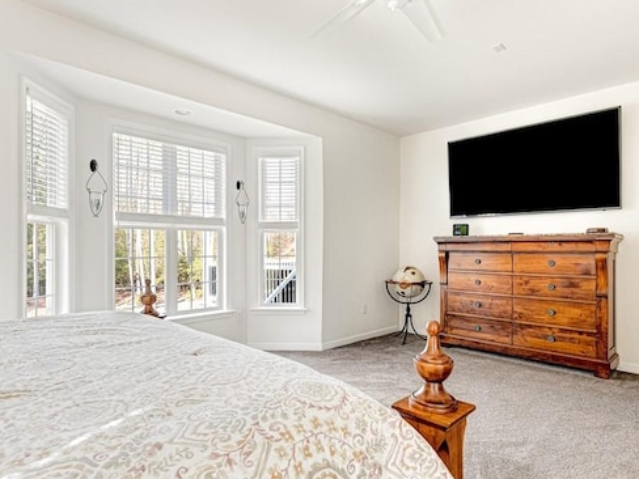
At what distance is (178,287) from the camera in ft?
13.3

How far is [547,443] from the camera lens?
2.35m

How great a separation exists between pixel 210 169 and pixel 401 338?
3.03 m

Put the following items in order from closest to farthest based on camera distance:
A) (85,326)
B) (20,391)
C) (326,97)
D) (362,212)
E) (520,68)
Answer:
(20,391) < (85,326) < (520,68) < (326,97) < (362,212)

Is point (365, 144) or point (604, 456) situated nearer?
point (604, 456)

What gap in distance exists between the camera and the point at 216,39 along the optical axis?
2.93 meters

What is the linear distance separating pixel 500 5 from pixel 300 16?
1259mm

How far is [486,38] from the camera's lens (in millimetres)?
2985

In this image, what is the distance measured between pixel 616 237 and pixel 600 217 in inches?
17.2

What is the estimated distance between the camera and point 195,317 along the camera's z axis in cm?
402

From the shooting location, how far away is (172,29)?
9.15 ft

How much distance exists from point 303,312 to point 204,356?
3425mm

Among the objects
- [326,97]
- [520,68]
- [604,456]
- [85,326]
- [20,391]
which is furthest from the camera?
[326,97]

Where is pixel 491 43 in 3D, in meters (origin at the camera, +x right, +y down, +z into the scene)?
(1.27, -1.45, 3.06)

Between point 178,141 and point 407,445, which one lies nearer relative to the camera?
point 407,445

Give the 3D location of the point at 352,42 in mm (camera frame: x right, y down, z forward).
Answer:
(240, -1443, 2990)

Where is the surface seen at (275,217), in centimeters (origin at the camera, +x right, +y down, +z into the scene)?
(-50, -24, 457)

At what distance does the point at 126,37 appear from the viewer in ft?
9.53

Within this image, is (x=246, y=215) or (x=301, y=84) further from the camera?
(x=246, y=215)

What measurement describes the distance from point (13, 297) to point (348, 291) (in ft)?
10.7

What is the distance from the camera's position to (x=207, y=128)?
164 inches

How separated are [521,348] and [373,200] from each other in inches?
91.2

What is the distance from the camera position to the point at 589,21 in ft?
9.14
